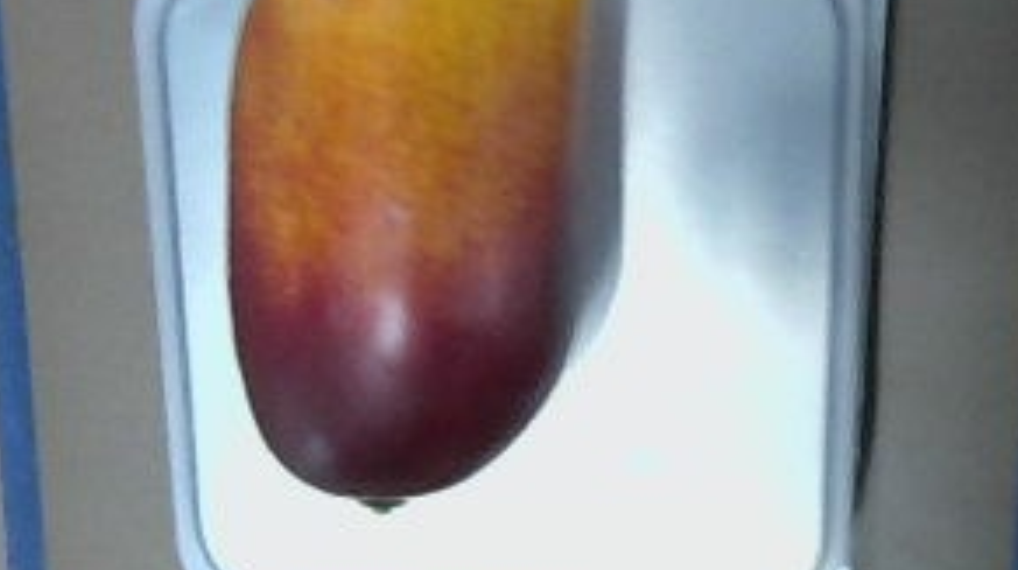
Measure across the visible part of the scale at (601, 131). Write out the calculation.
Physical span ≈ 15.6 cm
Edges: (145, 120), (876, 139)
Span in pixels = √((876 - 145)² + (139 - 120)²) = 731 px
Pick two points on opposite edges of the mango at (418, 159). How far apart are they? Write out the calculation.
Physical span ≈ 6.0 cm
Edges: (233, 154), (576, 165)
Span in pixels = √((576 - 233)² + (165 - 154)²) = 343 px
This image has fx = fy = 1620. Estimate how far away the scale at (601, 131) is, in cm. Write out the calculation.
Depth = focal length · physical span / span in pixels = 1620 · 15.6 / 731 = 34.6 cm
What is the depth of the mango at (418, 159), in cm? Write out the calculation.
Depth = focal length · physical span / span in pixels = 1620 · 6.0 / 343 = 28.3 cm
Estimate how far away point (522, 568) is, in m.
0.367
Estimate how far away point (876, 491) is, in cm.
37.1
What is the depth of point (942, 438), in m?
0.368
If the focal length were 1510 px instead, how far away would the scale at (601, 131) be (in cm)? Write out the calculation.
Depth = focal length · physical span / span in pixels = 1510 · 15.6 / 731 = 32.2 cm
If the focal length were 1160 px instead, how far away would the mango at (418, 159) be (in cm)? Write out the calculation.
Depth = focal length · physical span / span in pixels = 1160 · 6.0 / 343 = 20.3 cm
